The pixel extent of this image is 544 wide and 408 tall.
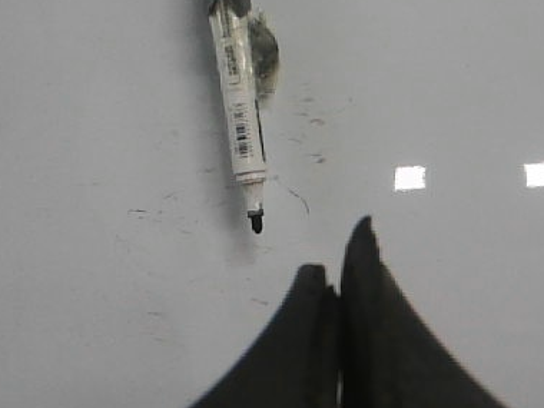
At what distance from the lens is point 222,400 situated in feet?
0.263

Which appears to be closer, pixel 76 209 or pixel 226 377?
pixel 226 377

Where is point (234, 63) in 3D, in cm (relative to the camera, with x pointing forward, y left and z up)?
(30.6, 1.7, 6.1)

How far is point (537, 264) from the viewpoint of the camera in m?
0.313

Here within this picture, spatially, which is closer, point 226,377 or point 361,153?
point 226,377

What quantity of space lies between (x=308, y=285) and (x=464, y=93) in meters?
0.229

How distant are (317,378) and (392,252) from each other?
0.235m

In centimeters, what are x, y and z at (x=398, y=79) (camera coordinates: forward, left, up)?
(32.5, -6.0, 5.9)

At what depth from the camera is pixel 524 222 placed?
1.032 ft

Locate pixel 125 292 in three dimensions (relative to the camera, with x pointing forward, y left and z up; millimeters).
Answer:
(330, 65, -40)

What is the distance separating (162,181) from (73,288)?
0.061m

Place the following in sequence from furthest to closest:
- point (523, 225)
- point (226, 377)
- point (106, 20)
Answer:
point (106, 20), point (523, 225), point (226, 377)

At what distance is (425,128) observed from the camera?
322 mm

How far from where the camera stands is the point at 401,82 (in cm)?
32.5

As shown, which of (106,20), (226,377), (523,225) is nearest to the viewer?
(226,377)

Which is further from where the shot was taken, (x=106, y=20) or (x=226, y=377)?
(x=106, y=20)

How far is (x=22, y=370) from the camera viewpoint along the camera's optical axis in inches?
13.03

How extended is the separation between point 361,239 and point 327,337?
0.81 inches

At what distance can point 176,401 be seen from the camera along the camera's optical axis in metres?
0.323

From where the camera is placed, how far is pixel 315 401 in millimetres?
80

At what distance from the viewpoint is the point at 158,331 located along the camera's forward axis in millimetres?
328

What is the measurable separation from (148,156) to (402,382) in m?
0.266

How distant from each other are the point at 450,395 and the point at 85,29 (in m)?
0.301
